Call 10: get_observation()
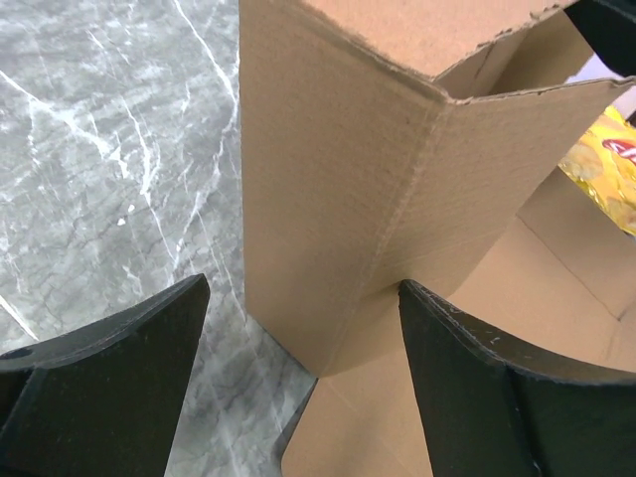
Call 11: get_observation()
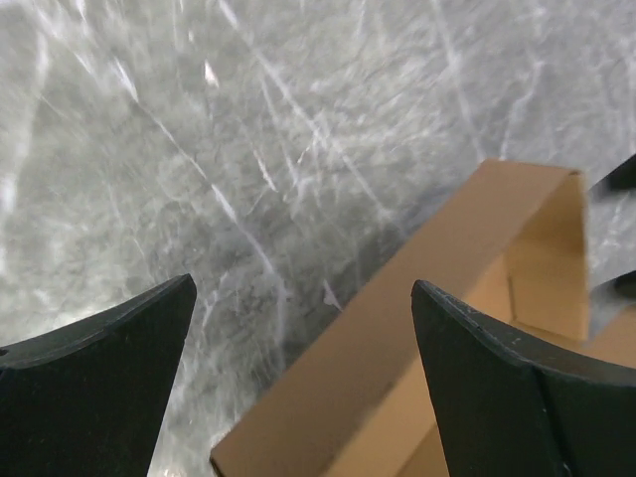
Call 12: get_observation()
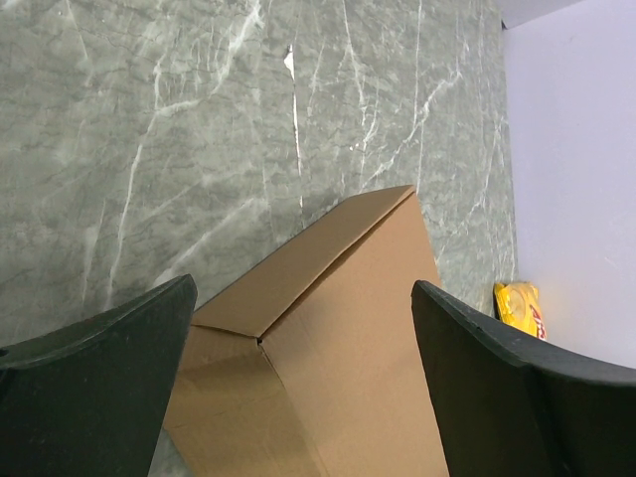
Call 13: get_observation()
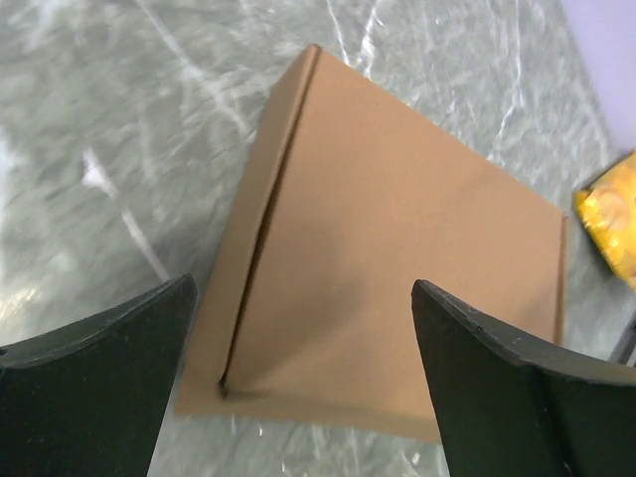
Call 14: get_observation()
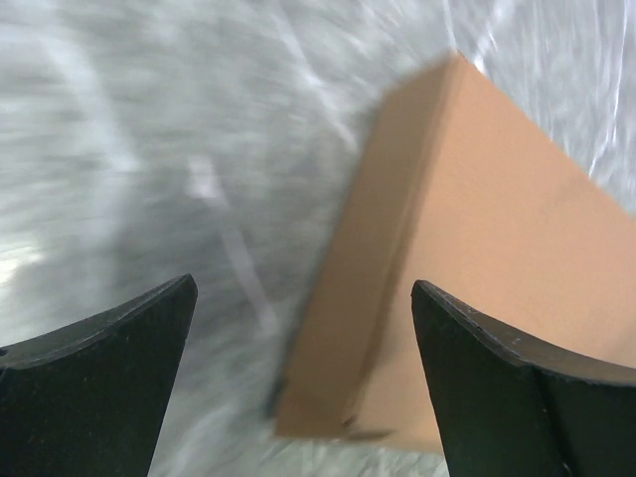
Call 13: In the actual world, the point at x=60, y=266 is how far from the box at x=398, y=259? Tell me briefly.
Best guess: 7.1in.
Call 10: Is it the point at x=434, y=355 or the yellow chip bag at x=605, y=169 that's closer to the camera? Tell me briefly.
Should be the point at x=434, y=355.
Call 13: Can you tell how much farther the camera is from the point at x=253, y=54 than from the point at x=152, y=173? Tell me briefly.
Depth difference is 1.7in.
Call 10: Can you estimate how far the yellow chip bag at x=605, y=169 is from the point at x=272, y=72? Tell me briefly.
It's about 16.9in.
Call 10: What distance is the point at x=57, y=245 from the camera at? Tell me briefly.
8.3in or so.
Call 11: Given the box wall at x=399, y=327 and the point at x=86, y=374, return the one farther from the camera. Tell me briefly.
I'd go with the box wall at x=399, y=327.
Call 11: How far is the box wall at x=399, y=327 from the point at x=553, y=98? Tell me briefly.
approx 15.1in
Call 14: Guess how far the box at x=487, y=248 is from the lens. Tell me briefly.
It's roughly 7.3in from the lens.
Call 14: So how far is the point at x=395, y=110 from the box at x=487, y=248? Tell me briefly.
Best guess: 3.6in.
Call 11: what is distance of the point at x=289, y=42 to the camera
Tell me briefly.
Estimated at 12.8in.
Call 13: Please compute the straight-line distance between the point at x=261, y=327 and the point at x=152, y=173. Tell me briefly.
roughly 4.5in
